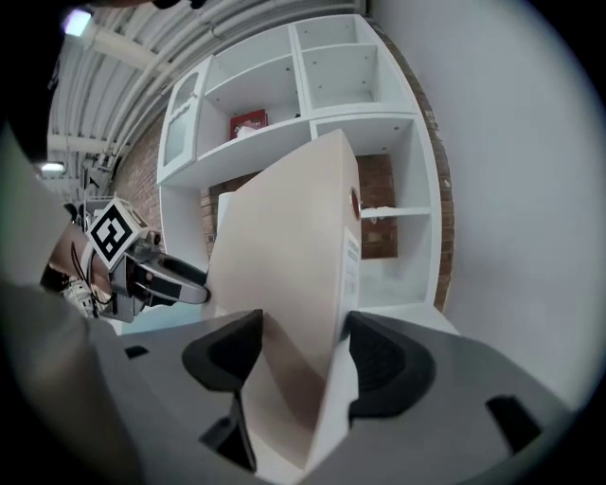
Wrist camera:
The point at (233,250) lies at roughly 5.4 inches from the camera.
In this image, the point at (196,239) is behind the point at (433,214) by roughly 15.8 inches.
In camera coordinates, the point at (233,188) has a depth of 28.4 inches.
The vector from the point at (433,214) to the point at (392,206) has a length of 12.3 inches.
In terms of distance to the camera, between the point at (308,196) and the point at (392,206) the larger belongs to the point at (392,206).
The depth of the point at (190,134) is 14.3 inches.
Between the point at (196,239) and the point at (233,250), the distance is 29.5 inches.
